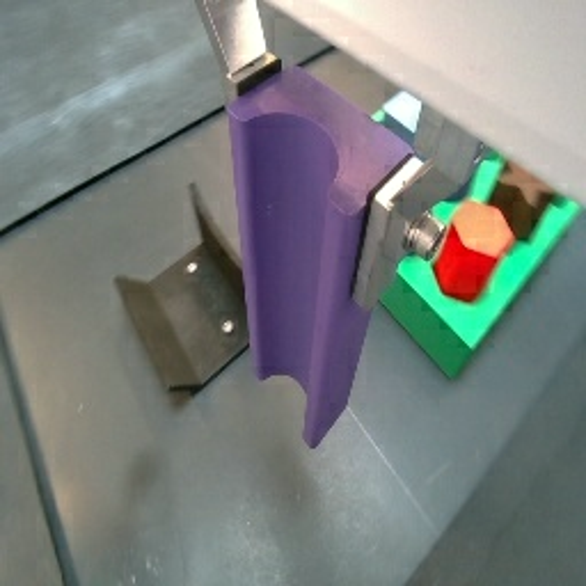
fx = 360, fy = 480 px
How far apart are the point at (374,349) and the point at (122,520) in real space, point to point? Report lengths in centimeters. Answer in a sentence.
Measured point to point, the point at (374,349) and the point at (122,520) are 25.9 cm apart.
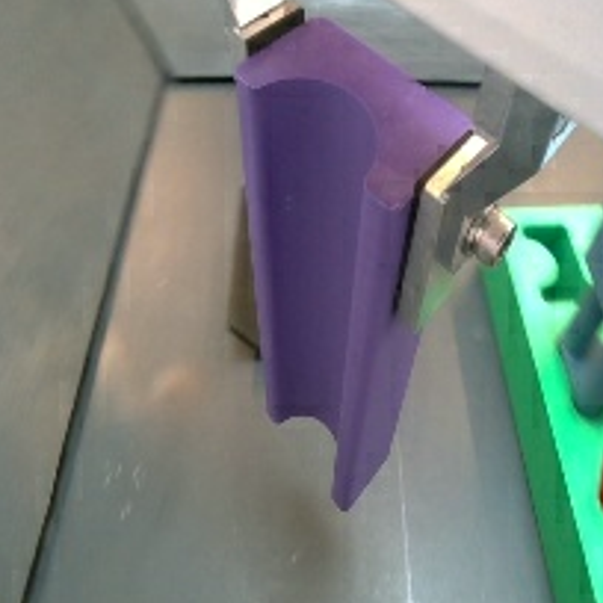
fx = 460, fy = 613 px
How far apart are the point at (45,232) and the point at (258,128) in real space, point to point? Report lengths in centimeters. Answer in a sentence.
Measured point to point, the point at (45,232) and the point at (258,128) are 31.4 cm apart.
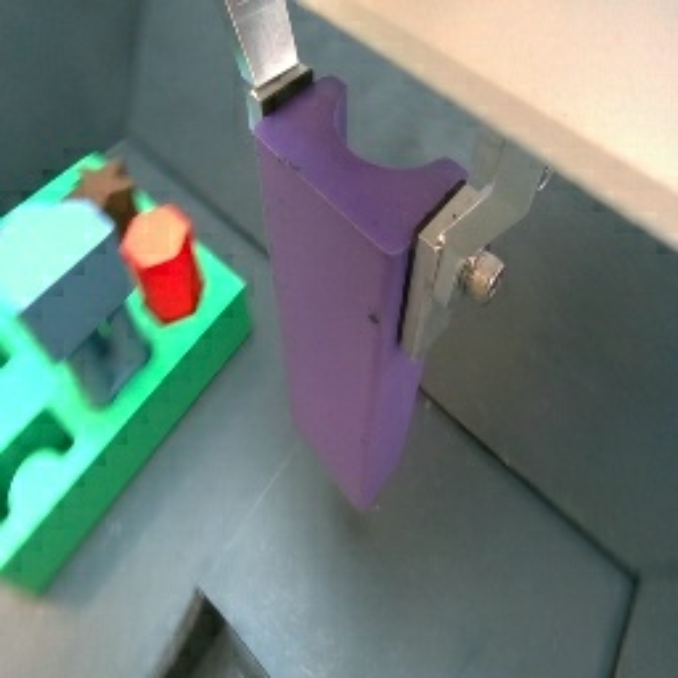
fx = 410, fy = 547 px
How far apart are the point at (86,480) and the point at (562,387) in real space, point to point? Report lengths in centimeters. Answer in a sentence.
Measured point to point, the point at (86,480) and the point at (562,387) are 35.5 cm apart.
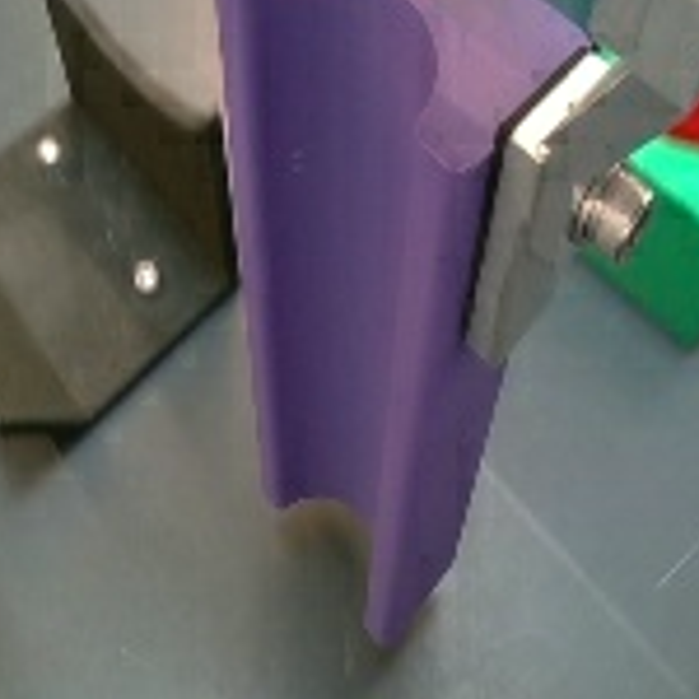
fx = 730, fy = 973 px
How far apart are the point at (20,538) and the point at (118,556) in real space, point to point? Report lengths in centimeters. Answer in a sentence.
Measured point to point, the point at (20,538) and the point at (118,556) are 3.7 cm apart.
